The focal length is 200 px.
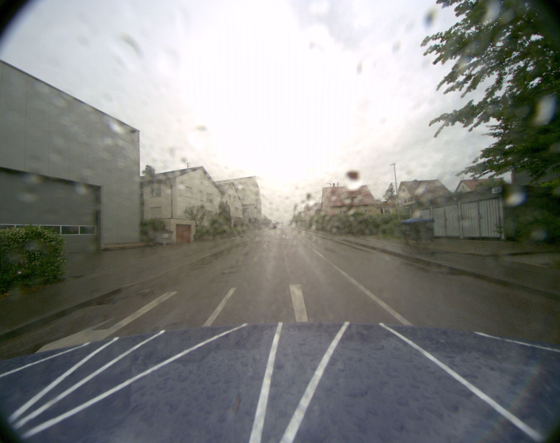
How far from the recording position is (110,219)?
1579 cm

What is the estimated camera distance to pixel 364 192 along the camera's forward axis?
45570mm

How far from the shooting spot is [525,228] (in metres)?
7.29

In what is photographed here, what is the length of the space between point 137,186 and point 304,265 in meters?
18.2

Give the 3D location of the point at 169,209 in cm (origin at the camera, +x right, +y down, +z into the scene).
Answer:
(-1411, -186, 2489)

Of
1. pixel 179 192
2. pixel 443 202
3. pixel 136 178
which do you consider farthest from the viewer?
pixel 179 192

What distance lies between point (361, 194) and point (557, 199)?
38.4 m

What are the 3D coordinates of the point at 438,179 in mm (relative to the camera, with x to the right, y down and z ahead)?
(38237, -10705, 47807)

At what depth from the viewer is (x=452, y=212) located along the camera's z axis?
10.2 metres

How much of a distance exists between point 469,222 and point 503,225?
1.36 metres

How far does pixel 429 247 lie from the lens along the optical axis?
9816 millimetres

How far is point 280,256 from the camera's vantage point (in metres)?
10.2

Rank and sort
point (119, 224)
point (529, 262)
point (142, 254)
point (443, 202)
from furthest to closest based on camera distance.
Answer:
point (119, 224), point (142, 254), point (443, 202), point (529, 262)

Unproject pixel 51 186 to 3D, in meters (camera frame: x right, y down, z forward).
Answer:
(-15.03, -2.45, 12.89)

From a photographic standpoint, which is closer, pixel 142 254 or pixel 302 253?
pixel 302 253

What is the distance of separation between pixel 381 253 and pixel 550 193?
6626mm

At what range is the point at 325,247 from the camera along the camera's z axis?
40.7 ft

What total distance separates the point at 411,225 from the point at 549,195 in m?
5.04

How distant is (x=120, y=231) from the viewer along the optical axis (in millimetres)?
16371

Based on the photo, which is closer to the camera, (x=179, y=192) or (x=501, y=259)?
(x=501, y=259)

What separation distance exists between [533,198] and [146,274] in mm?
15469

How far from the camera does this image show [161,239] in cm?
1853

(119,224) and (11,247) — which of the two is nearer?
(11,247)
